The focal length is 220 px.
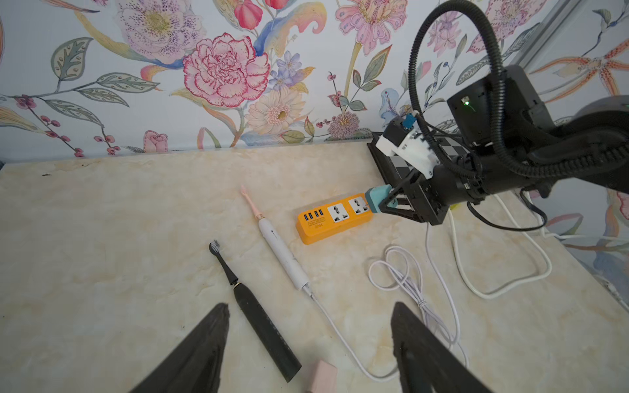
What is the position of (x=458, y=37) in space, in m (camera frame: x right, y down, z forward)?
(0.342, -0.335, 0.513)

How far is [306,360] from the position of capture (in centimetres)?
30.3

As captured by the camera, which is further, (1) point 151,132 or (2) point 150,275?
(1) point 151,132

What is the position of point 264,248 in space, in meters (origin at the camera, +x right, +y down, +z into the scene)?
(-0.081, 0.092, 0.384)

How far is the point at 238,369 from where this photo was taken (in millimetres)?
286

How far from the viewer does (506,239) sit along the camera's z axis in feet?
1.63

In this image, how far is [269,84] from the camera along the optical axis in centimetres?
45.5

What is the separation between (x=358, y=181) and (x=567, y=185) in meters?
0.54

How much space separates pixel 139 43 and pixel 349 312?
51.5 centimetres

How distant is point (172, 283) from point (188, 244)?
59 mm

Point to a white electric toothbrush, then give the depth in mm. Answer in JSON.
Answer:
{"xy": [282, 252], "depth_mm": 370}

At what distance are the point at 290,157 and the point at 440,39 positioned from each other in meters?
0.43

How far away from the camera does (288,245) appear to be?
39.5 cm

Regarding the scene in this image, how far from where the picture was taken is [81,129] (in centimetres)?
41.3

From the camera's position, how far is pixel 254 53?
0.41m

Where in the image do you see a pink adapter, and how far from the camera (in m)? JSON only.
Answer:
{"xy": [323, 375], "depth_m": 0.264}

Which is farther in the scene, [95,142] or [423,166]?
[95,142]

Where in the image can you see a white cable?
(339, 336)

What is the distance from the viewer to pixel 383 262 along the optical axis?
0.40 metres

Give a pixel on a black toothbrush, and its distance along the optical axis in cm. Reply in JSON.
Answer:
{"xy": [262, 326], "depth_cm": 29.9}

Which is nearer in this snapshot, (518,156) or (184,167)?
(518,156)
